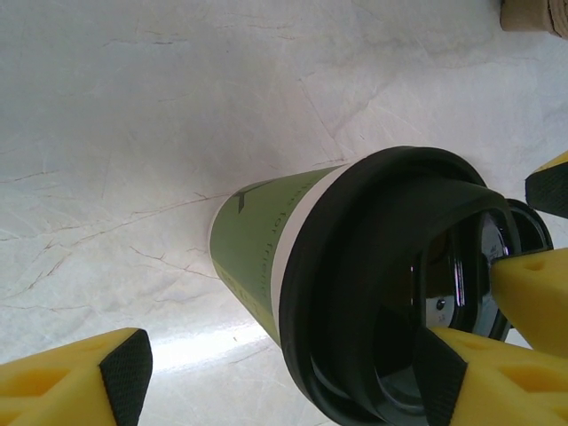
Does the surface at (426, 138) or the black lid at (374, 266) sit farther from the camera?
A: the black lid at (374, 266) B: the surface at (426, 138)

B

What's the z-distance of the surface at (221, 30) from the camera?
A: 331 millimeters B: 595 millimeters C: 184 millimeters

C

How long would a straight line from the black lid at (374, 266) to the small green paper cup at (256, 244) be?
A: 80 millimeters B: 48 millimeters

B

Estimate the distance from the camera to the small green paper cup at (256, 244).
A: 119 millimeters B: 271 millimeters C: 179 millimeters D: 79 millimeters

A

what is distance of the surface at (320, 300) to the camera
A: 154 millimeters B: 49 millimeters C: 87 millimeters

C

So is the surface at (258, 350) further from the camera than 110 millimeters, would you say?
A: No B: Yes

B

